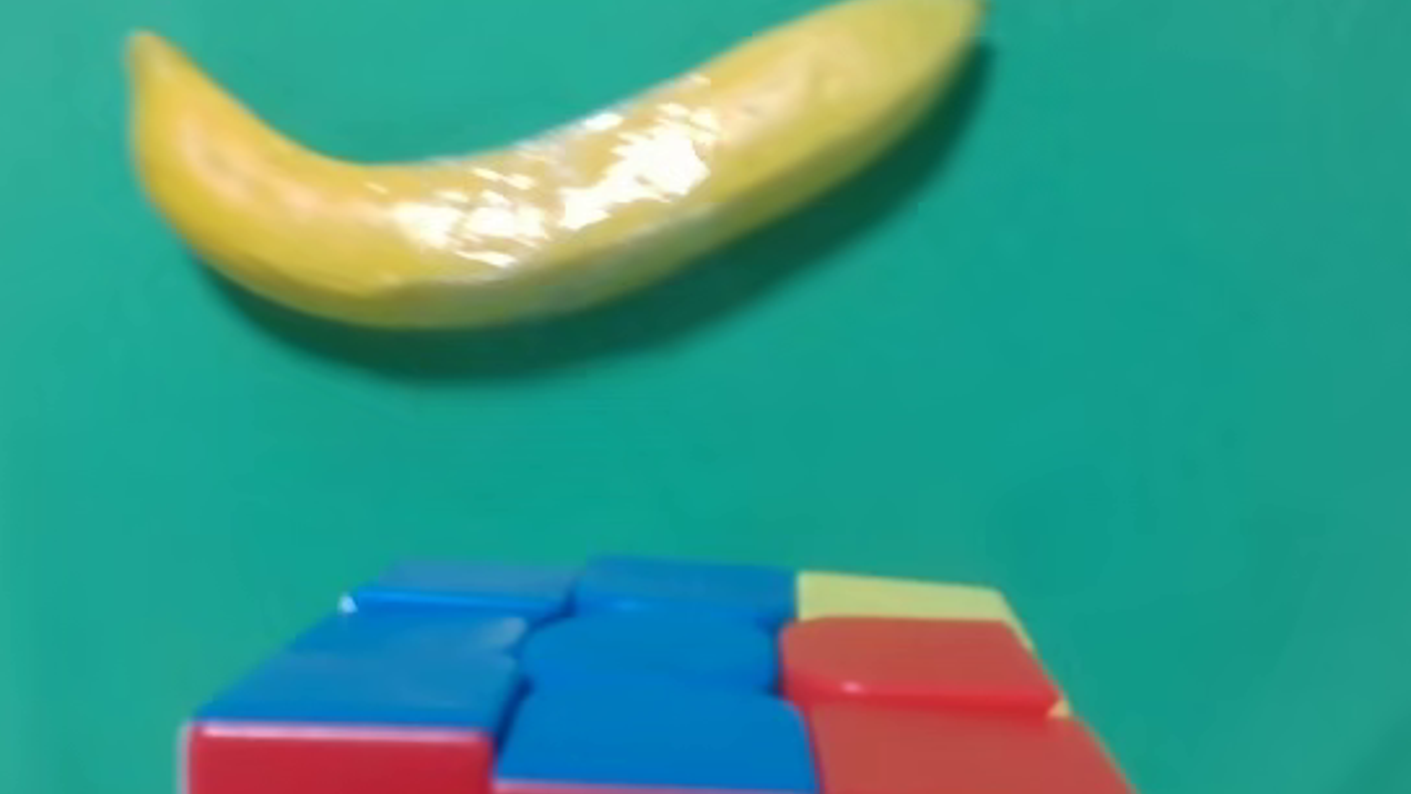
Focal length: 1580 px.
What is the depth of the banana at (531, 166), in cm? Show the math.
Real size ≈ 14.3 cm
Edge pixels: (145, 189), (888, 146)
Size in pixels = sqrt((888 - 145)^2 + (189 - 146)^2) = 744 px
Depth = focal length * real size / size in pixels = 1580 * 14.3 / 744 = 30.4 cm
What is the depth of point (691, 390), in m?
0.32
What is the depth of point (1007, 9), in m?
0.30
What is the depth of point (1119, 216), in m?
0.31
